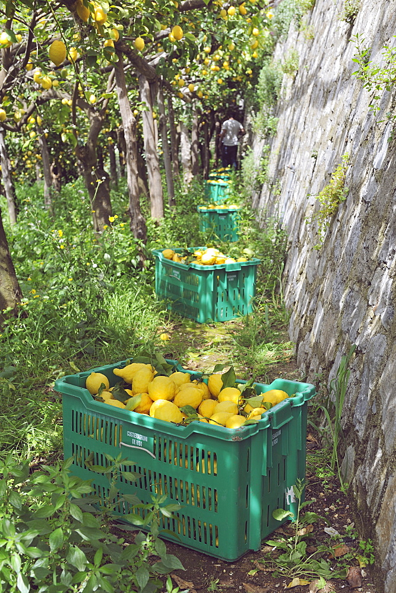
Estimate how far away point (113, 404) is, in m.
2.809
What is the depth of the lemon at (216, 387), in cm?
296.1
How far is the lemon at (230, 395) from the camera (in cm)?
282.5
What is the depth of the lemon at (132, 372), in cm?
316.4
